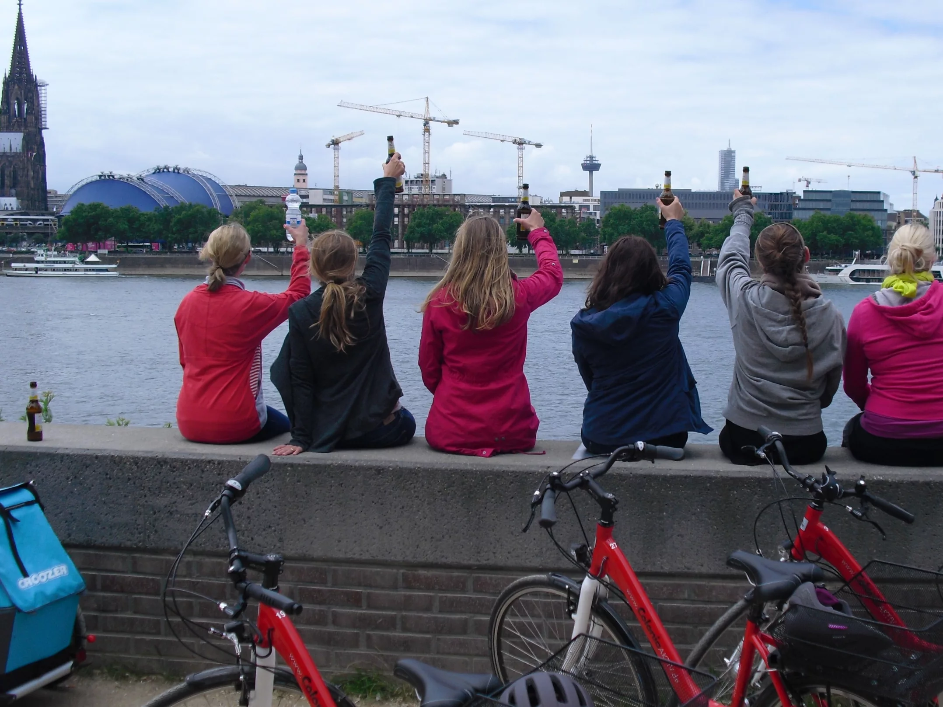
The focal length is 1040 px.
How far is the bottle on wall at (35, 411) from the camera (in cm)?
433.2
